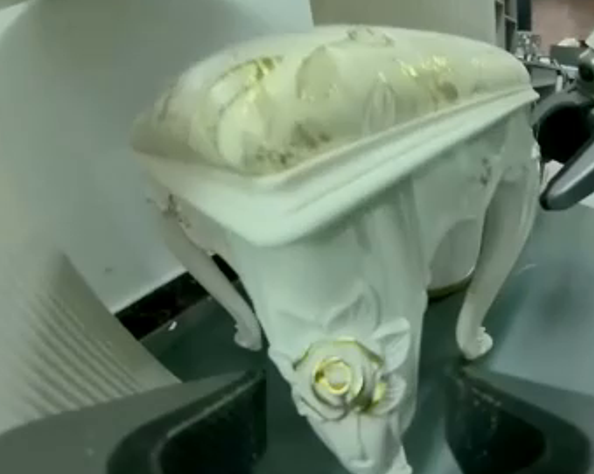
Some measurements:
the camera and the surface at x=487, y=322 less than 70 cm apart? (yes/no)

yes

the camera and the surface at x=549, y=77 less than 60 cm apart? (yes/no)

no

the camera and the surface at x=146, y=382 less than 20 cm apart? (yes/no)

no

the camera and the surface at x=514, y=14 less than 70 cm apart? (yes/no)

no

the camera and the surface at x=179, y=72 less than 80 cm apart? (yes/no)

yes

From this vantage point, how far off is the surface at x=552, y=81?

about 82.0 cm

